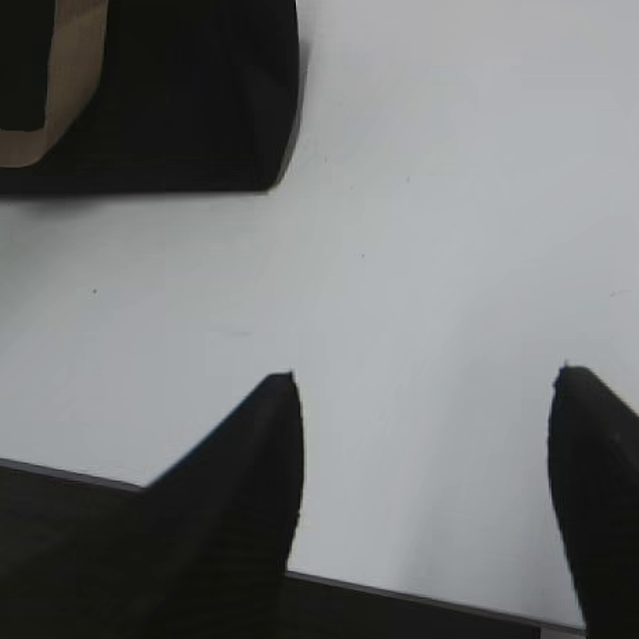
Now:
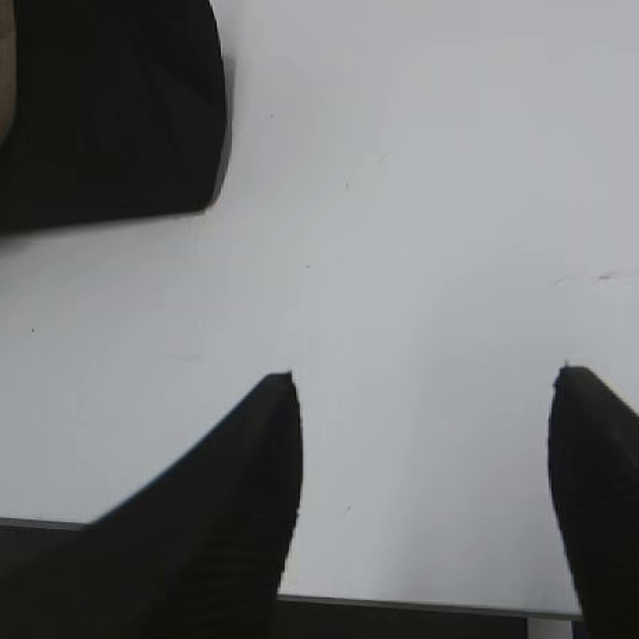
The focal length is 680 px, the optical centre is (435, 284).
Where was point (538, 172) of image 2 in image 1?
[600, 184]
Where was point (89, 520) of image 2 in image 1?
[130, 477]
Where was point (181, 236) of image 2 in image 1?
[242, 213]
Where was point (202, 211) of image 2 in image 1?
[265, 192]
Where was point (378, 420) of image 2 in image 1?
[415, 414]
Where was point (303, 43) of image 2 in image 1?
[378, 34]
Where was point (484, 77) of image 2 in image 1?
[554, 82]
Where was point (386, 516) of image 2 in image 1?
[413, 509]
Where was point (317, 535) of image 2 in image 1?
[344, 519]
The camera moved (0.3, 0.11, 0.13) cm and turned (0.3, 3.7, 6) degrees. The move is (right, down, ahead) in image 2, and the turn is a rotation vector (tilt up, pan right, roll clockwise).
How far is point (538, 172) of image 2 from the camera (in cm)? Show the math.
Same point in image 1: (600, 184)
Lens distortion: small
With the camera's turn undone = (600, 184) rotated by (-0.3, -3.7, -6) degrees = (543, 175)
Parallax in x = 543 - 538 = 5 px, too small to triangulate
Depth by eye ~ 43.4 cm
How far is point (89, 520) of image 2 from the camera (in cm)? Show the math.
Same point in image 1: (130, 477)
Lens distortion: small
With the camera's turn undone = (130, 477) rotated by (-0.3, -3.7, -6) degrees = (98, 521)
Parallax in x = 98 - 89 = 9 px, too small to triangulate
Depth by eye ~ 31.7 cm
